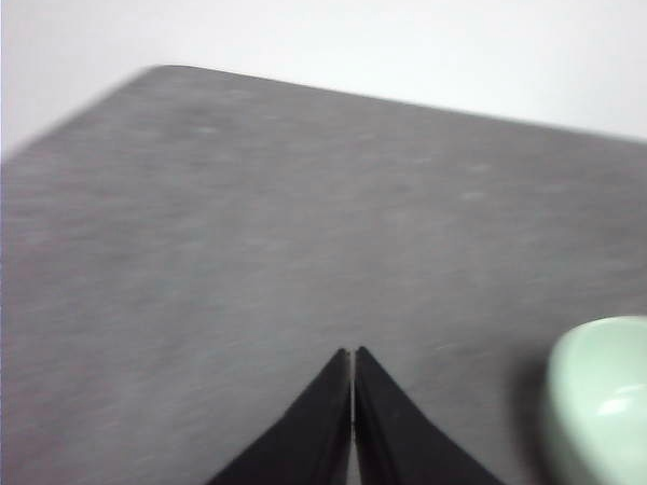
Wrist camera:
Q: Along the line the hand is pointing, how far ahead of the fingertips does the bowl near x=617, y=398 lie?
[1] 1.8 cm
[2] 12.5 cm
[3] 3.5 cm
[4] 6.6 cm
A: 2
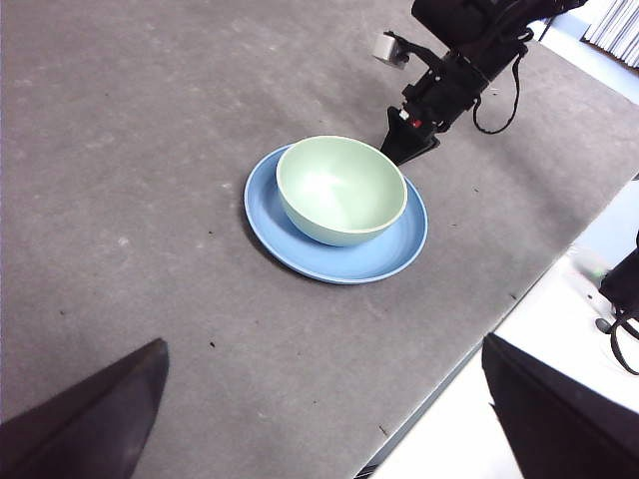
Q: Along the line the hand is pointing, how far ahead of the fingertips does the plate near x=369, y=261 lie?
[1] 7.8 cm
[2] 66.5 cm
[3] 16.0 cm
[4] 32.6 cm
A: 4
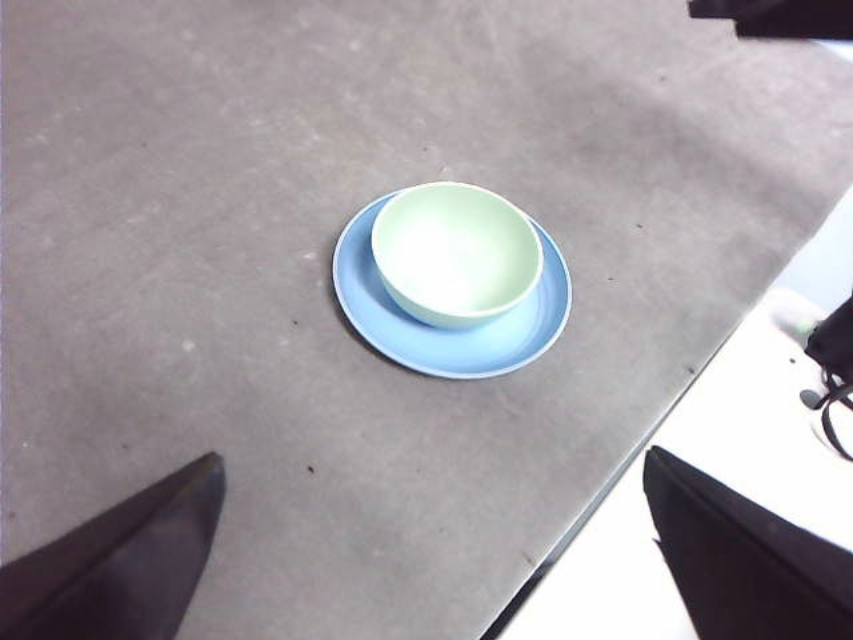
Q: Along the line the hand is pointing, how far ahead of the fingertips does the plate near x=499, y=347 lie?
[1] 17.0 cm
[2] 34.2 cm
A: 2
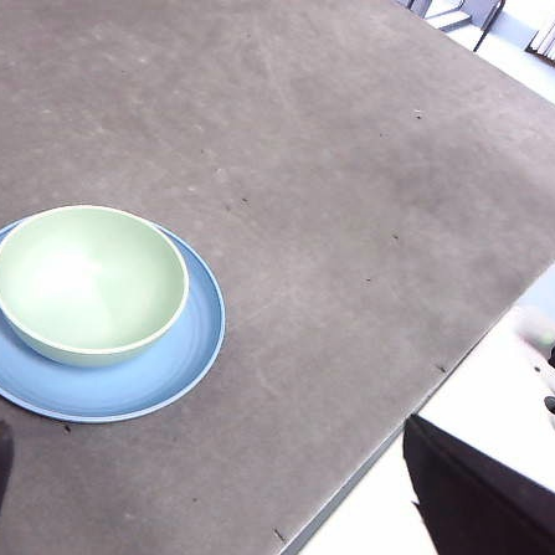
Q: Along the line the hand is pointing, how far ahead of the fingertips does the bowl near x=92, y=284 lie?
[1] 16.4 cm
[2] 67.1 cm
[3] 33.2 cm
[4] 8.1 cm
A: 3
